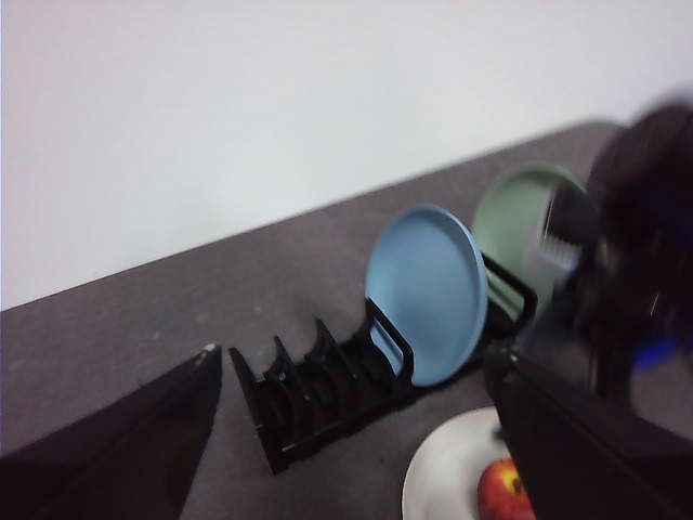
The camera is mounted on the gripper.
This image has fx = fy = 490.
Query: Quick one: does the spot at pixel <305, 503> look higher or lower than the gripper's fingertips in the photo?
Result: lower
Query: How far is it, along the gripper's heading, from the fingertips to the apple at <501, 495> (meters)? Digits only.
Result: 0.190
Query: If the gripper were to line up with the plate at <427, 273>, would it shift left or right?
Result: right
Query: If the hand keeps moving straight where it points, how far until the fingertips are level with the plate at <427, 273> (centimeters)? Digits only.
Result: 41.5
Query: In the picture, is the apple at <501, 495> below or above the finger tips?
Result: below
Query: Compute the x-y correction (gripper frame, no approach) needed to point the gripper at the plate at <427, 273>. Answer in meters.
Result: 0.084 to the right, 0.142 down
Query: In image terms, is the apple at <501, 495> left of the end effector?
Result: nope
